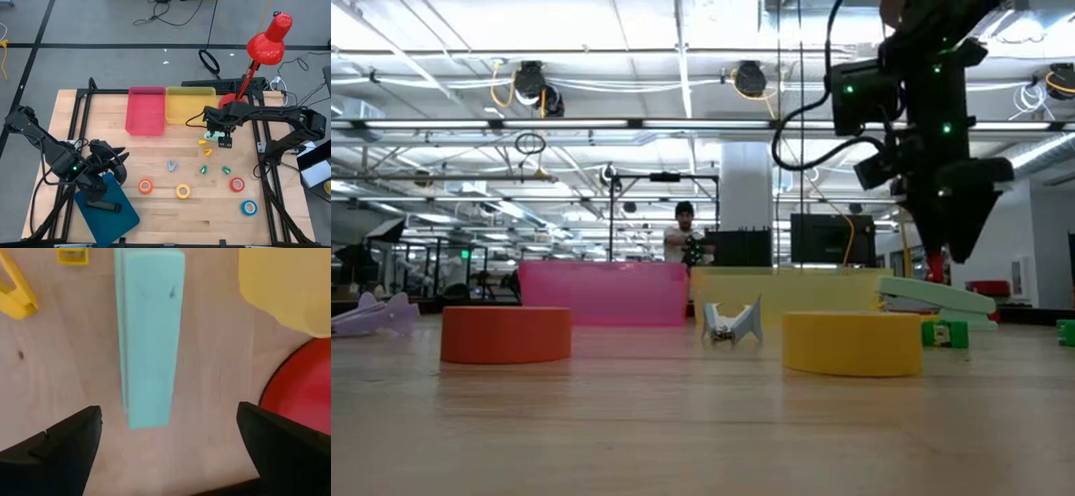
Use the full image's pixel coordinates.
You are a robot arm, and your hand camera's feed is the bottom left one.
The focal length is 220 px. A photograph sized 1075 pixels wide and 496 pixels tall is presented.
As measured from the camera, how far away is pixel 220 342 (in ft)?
0.60

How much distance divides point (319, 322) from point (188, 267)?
8.5 centimetres

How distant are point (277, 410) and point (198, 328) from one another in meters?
0.10

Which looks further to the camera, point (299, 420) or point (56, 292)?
point (299, 420)

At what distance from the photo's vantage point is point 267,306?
0.14 metres

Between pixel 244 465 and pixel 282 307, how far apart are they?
7.84 inches

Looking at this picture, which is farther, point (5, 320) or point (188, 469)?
point (188, 469)

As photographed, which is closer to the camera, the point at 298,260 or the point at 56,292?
the point at 56,292

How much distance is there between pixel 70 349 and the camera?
0.16 meters

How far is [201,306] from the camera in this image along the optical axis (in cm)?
16.7

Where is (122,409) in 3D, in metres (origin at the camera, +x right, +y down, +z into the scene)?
(-0.037, 0.032, 0.188)

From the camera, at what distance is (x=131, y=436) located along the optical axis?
0.667 ft

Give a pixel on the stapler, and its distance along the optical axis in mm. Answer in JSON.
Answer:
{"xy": [148, 330], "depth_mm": 114}

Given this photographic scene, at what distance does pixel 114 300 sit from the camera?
0.15 meters

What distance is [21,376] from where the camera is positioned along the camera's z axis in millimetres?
155

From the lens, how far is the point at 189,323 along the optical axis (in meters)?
0.17

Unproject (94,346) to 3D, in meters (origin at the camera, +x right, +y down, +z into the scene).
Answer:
(-0.052, -0.019, 0.160)

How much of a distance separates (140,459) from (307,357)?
176mm
